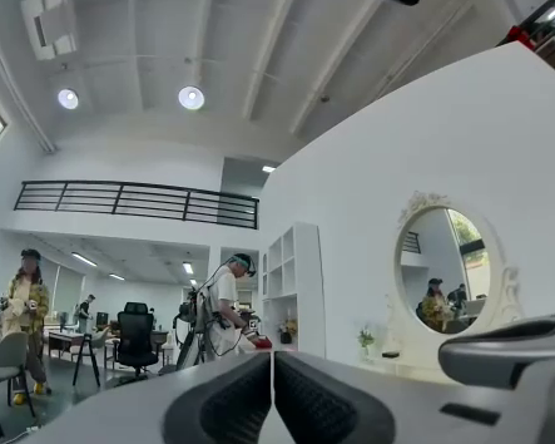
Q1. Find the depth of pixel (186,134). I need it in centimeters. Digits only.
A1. 450.3

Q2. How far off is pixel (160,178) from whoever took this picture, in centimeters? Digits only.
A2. 391.5

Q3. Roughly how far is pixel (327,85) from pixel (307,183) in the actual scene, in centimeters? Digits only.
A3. 355.0

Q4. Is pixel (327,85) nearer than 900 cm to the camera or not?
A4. yes

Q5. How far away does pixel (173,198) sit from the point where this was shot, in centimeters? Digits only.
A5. 379.4

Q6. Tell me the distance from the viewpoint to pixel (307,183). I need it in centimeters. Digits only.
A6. 216.9

